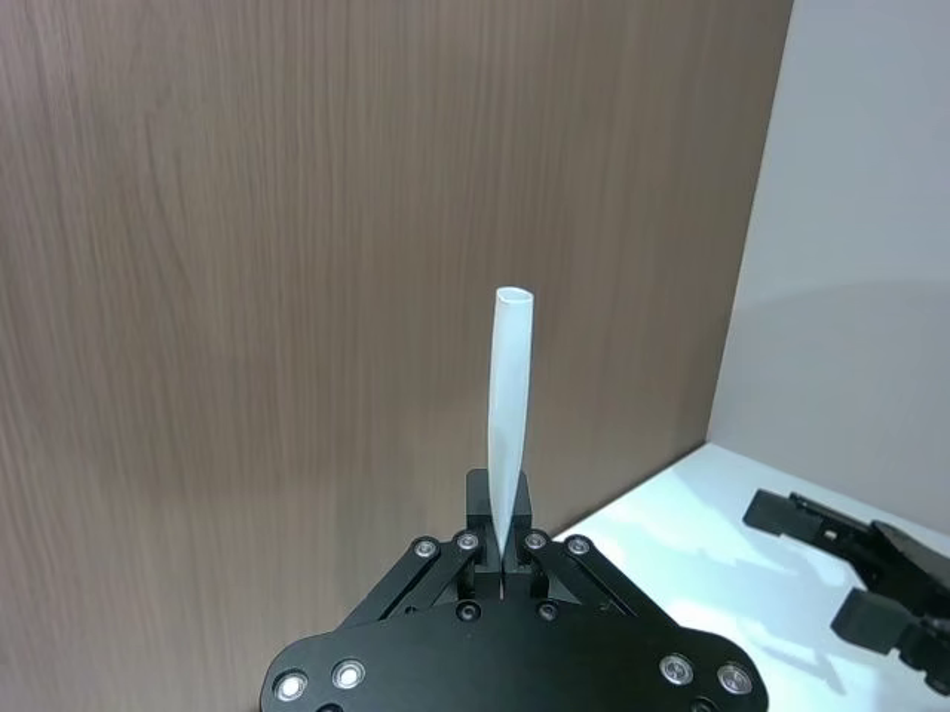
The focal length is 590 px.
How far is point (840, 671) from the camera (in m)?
0.46
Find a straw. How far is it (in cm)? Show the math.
Pixel: (509, 402)
Edges: (498, 550), (515, 288)
Span in pixels = √((515 - 498)² + (550 - 288)²) = 263 px
True span ≈ 7.1 cm
Distance = focal length × true span / span in pixels = 590 × 7.1 / 263 = 15.9 cm
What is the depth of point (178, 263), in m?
0.28
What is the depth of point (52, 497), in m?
0.27
